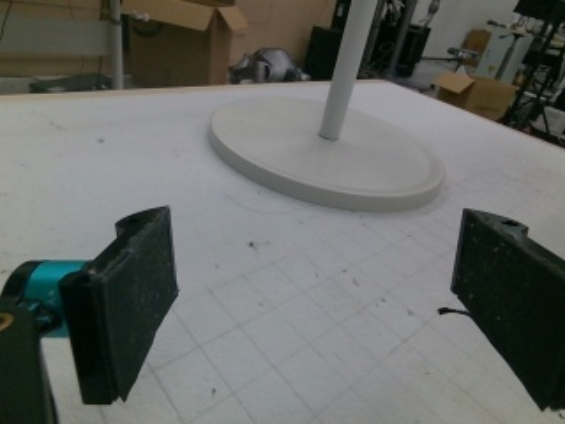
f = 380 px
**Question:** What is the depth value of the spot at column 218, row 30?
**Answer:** About 2073 mm

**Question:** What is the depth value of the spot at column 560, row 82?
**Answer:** About 3007 mm

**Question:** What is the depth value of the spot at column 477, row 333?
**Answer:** About 189 mm

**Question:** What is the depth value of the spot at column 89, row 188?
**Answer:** About 230 mm

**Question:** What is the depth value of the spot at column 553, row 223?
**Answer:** About 313 mm

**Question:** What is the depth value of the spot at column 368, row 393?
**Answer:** About 150 mm

